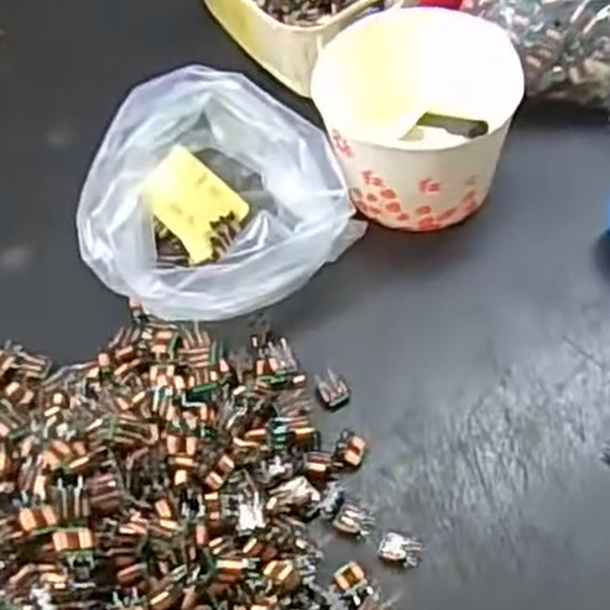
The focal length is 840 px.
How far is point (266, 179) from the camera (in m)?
0.42
